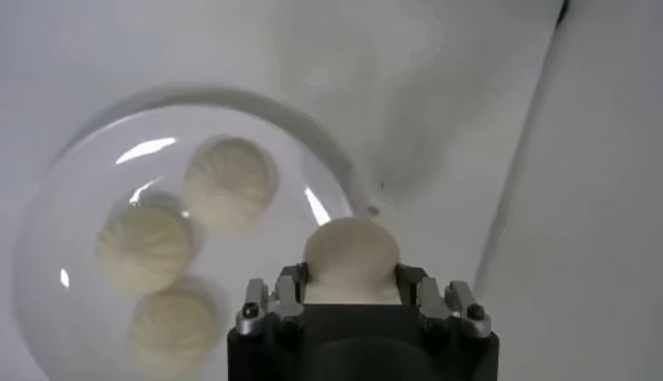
Give me the depth of the plate at x=62, y=198.
Options: 6.6 cm | 31.6 cm | 69.2 cm | 14.4 cm
31.6 cm
Between the surface at x=478, y=194 and the surface at x=179, y=220, which is further from where the shot was taken?
Options: the surface at x=478, y=194 | the surface at x=179, y=220
the surface at x=478, y=194
Measure the surface at x=180, y=230 to the plate at x=62, y=198, straight line.
Options: 5.2 cm | 45.9 cm | 10.8 cm | 22.2 cm
10.8 cm
